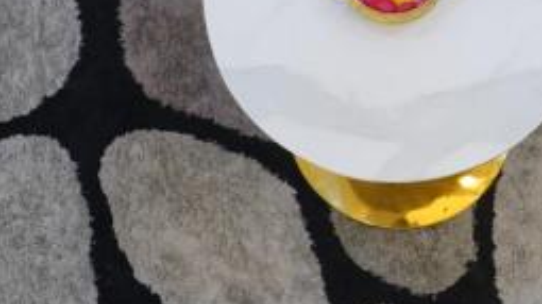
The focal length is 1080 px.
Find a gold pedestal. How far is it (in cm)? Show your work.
Location: (402, 196)
Opposite edges: (322, 196), (492, 183)
Span in the image = sqrt((492 - 322)**2 + (196 - 183)**2) = 170 px
Actual span ~ 29.3 cm
Depth = focal length * actual span / span in the image = 1080 * 29.3 / 170 = 186.1 cm
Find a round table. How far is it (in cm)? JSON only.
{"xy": [421, 69], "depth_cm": 158.4}
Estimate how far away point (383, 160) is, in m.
1.54
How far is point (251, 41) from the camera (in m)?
1.59
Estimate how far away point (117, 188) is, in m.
1.87
